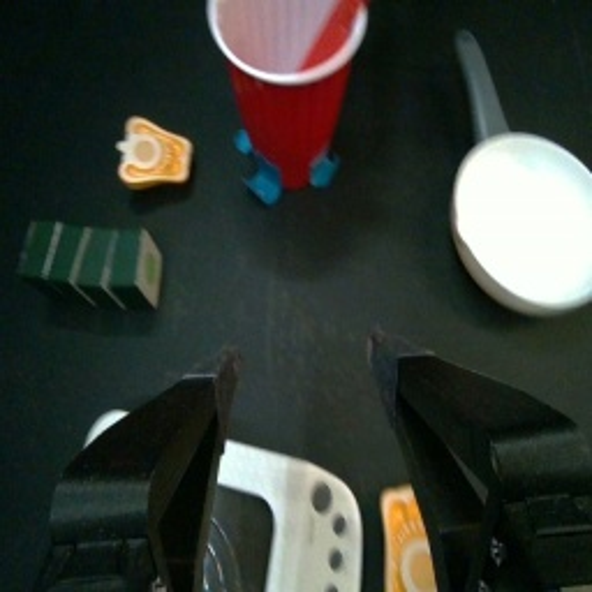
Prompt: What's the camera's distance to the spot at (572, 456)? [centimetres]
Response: 7.2 centimetres.

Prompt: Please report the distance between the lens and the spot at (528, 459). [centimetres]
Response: 7.2 centimetres.

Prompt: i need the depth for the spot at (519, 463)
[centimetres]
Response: 7.2 centimetres.

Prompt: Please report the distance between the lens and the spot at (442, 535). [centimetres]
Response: 10.0 centimetres.

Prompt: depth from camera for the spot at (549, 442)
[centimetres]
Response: 7.3 centimetres.

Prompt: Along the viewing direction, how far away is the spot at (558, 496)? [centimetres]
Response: 7.2 centimetres.

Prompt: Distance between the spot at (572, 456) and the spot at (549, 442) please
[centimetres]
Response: 0.5 centimetres.

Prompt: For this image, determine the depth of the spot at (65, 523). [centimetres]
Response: 6.8 centimetres.

